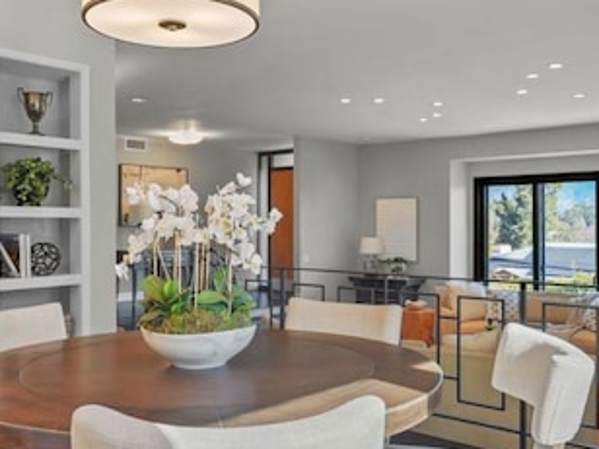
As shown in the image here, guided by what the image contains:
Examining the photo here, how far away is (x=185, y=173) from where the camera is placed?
993 centimetres

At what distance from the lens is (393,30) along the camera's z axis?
4.15m

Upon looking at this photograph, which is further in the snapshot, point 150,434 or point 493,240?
point 493,240

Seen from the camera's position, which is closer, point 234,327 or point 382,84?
point 234,327

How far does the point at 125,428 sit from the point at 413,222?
340 inches

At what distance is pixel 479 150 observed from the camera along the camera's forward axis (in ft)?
28.7

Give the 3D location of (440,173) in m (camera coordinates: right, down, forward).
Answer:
(1.99, -0.71, 9.12)

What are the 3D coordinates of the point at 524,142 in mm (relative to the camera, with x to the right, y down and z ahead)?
(2892, -1053, 8350)

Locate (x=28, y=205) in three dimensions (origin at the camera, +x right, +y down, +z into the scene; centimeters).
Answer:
(-149, -11, 345)

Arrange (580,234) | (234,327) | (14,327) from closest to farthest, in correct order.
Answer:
1. (234,327)
2. (14,327)
3. (580,234)

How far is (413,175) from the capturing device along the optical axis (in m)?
9.40

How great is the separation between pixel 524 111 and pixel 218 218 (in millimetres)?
5904

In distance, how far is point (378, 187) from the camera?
982cm

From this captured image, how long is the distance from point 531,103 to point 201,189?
215 inches

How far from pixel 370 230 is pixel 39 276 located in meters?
6.95

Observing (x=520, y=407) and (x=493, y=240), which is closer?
(x=520, y=407)

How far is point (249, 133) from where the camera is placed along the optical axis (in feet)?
28.5

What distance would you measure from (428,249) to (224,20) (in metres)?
7.58

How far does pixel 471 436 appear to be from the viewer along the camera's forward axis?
3.73 meters

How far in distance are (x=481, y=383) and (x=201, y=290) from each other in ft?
7.89

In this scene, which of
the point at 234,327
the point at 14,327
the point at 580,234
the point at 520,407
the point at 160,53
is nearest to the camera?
the point at 234,327

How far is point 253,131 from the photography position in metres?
8.49

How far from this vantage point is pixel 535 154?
8332 millimetres
